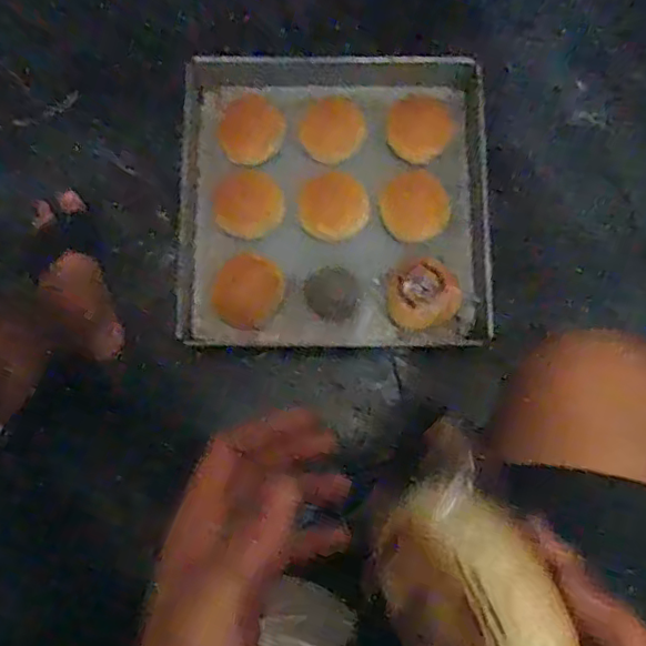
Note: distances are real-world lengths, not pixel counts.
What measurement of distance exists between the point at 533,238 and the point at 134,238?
556mm

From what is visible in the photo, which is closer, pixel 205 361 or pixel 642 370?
pixel 642 370

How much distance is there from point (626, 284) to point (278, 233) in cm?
47.8

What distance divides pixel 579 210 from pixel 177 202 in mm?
559

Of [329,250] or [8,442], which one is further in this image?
[329,250]

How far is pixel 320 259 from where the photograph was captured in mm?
924

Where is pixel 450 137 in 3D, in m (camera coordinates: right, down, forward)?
(0.190, -0.278, 0.935)

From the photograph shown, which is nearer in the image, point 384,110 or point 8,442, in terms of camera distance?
point 8,442

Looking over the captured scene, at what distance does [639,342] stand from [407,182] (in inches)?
15.31

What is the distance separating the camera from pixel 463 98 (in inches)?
36.63

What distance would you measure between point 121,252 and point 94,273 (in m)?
0.046

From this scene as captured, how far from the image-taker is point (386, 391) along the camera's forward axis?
0.890 metres

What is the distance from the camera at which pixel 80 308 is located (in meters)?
0.841

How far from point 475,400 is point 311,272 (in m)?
0.298

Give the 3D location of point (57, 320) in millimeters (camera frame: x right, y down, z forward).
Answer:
(-356, -4, 835)

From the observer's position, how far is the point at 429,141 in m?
0.942

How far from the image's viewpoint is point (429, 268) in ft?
2.932

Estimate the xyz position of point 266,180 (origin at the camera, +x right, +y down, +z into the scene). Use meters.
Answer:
(-0.083, -0.212, 0.926)

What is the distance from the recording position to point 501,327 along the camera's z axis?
2.886 ft

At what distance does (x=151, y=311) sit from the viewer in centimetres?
87.4

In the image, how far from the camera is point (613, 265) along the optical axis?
81.7cm
